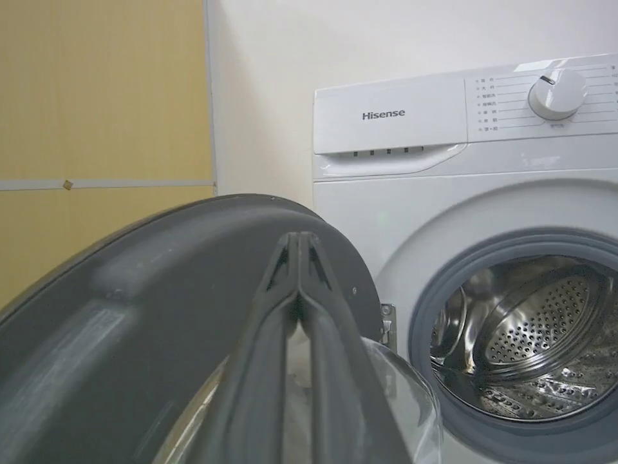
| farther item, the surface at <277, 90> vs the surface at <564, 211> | surface at <277, 90> |
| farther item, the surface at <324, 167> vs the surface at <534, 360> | surface at <534, 360> |
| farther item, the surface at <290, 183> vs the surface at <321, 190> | surface at <290, 183> |
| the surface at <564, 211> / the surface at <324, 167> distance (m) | 0.308 |
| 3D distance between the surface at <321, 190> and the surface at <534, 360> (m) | 0.628 |
